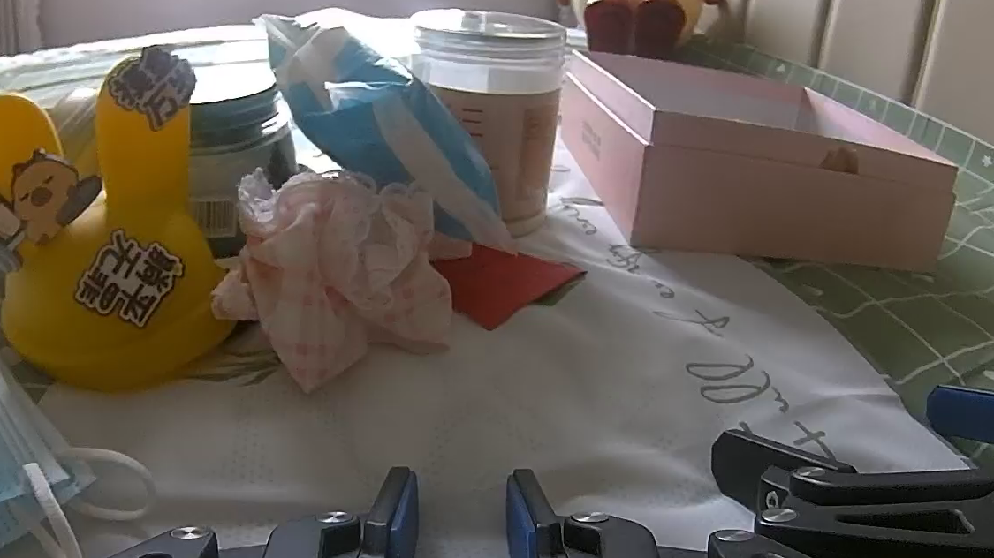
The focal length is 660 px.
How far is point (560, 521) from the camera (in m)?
0.115
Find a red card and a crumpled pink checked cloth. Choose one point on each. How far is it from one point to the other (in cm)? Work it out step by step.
Red card: pixel (509, 280), depth: about 25.3 cm
Crumpled pink checked cloth: pixel (342, 271), depth: about 19.2 cm
Gap in the image plane: about 5.4 cm
Depth gap = 25.3 - 19.2 = 6.1 cm
Distance = sqrt(gap in the image plane^2 + depth gap^2) = sqrt(5.4^2 + 6.1^2) = 8.1 cm
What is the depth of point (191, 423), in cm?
17.6
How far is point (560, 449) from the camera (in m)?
0.180
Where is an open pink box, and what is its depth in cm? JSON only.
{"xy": [747, 165], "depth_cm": 28.0}
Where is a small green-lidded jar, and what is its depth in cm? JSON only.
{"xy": [240, 139], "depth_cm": 24.4}
